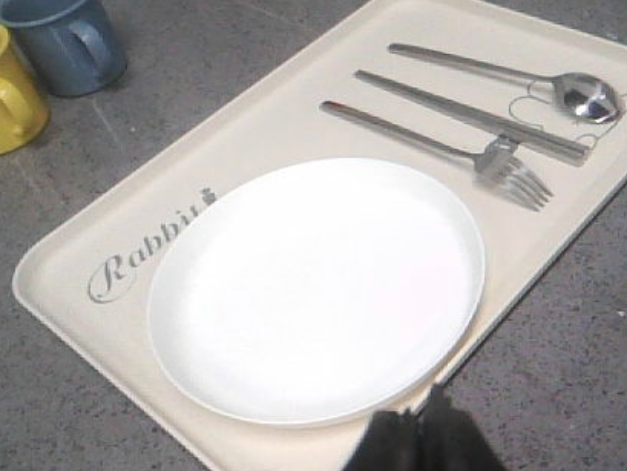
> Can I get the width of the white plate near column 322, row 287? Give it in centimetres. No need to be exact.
It's about 18 cm across.
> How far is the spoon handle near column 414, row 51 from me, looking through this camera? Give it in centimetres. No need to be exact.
Around 55 cm.
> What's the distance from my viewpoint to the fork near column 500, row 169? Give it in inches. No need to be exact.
The fork near column 500, row 169 sits about 18 in away.
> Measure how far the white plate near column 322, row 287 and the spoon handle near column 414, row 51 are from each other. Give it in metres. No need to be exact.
They're about 0.23 m apart.
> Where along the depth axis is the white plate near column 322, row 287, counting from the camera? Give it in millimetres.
419 mm or so.
